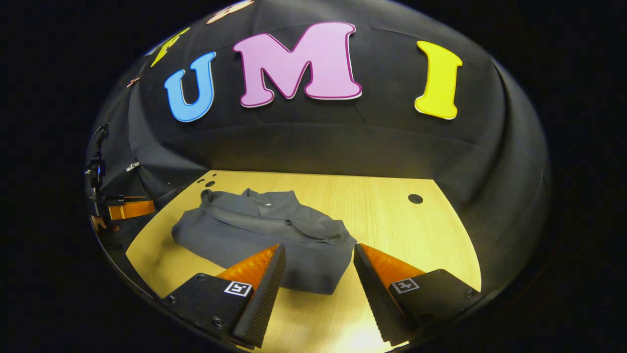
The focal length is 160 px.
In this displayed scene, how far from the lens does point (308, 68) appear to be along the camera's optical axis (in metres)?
0.306

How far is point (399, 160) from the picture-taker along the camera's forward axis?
0.477 meters

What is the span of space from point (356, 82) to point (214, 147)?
0.595 meters

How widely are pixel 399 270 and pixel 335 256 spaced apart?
0.224 meters

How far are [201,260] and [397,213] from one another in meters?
0.528

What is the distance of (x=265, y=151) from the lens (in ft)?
1.803

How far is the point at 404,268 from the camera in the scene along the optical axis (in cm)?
8.4

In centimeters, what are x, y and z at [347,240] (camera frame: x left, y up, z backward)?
(-7.1, -14.8, -31.3)

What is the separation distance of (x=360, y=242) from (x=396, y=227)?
0.105 meters

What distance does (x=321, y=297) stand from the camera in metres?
0.206

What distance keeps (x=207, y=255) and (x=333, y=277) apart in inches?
11.70

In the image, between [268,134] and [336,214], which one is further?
[268,134]

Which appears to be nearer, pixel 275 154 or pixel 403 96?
pixel 403 96

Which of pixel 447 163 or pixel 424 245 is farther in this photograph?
pixel 447 163

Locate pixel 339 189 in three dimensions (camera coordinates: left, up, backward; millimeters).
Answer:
(-82, -33, -506)

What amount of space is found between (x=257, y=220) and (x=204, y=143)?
474mm

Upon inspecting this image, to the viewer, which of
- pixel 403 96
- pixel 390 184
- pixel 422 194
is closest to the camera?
pixel 403 96

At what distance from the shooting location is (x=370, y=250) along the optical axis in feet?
0.405

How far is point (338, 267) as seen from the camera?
0.854ft

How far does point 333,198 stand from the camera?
471mm

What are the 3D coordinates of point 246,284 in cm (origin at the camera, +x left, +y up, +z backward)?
(4.0, -7.0, -6.7)

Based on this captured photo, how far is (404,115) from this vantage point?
0.358m

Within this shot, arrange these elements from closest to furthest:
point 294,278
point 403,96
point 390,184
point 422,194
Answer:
point 294,278 < point 403,96 < point 422,194 < point 390,184
